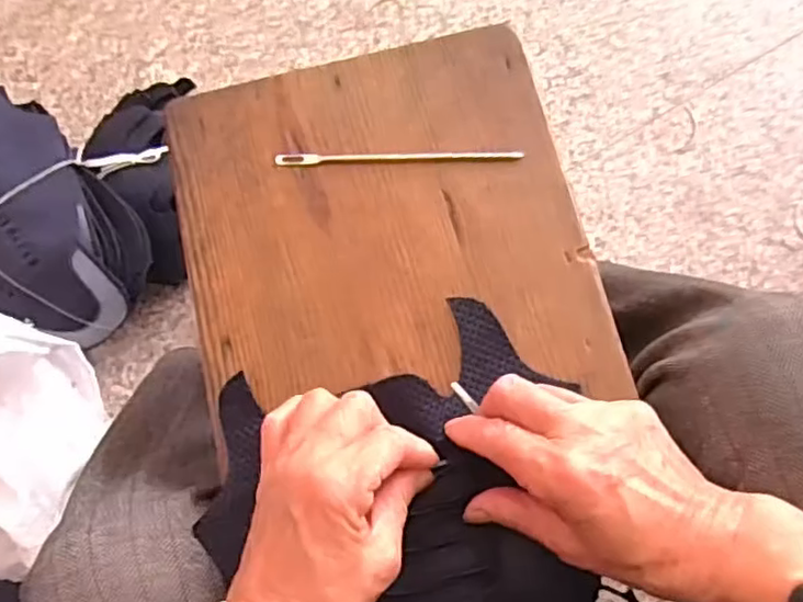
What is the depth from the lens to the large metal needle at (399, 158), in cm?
41.7
